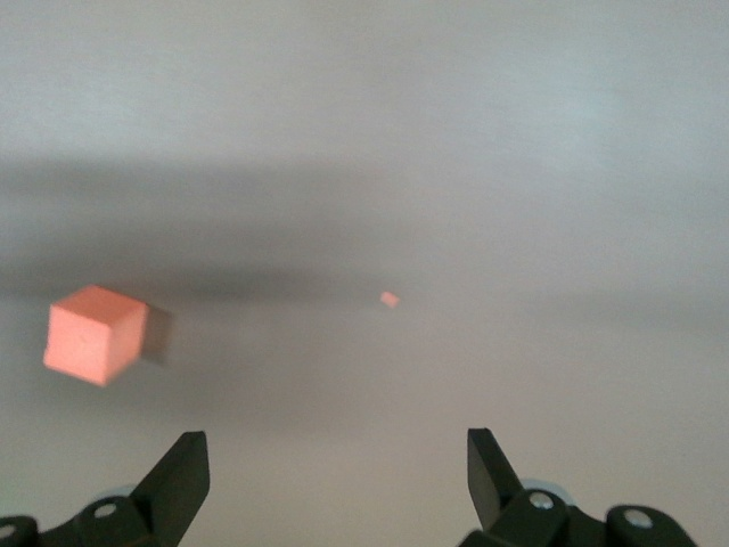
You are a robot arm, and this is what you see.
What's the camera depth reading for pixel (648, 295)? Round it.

40 cm, roughly.

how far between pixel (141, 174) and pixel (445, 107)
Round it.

About 29 cm apart.

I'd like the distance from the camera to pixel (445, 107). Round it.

37 cm, roughly.

